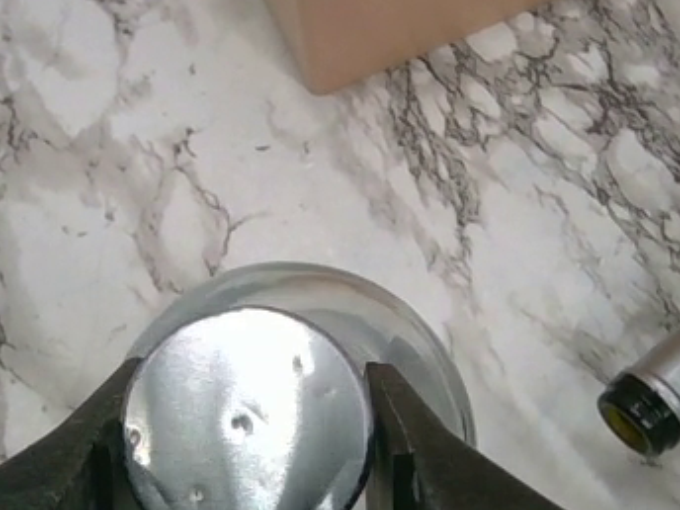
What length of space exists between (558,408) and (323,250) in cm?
11.6

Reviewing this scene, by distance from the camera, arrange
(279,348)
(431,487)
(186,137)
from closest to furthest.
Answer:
(431,487)
(279,348)
(186,137)

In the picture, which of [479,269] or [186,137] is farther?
[186,137]

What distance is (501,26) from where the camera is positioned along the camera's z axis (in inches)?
15.90

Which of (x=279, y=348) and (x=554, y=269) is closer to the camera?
(x=279, y=348)

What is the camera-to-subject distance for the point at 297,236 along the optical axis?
1.221 feet

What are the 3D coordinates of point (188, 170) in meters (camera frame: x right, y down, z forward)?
(-0.069, -0.038, 0.386)

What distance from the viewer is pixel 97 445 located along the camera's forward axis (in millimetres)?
101

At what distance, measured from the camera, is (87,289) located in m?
0.37

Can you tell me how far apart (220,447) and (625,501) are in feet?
0.85

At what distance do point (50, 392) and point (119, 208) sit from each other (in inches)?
3.40

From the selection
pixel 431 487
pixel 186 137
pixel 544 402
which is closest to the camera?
pixel 431 487

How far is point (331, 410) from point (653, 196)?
294 millimetres

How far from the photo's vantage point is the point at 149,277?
1.210ft

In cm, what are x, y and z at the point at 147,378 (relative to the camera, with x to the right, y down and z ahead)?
(-2.6, 1.7, 11.3)

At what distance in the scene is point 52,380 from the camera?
1.164 feet

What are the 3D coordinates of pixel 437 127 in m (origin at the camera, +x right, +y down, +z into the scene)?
(0.043, -0.057, 0.387)

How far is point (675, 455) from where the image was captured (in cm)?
33.2

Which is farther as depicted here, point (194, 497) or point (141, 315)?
point (141, 315)

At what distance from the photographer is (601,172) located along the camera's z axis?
0.38 meters

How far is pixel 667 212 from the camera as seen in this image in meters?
0.37

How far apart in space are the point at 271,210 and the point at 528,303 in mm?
116

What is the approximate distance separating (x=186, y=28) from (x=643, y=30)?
21.3 centimetres
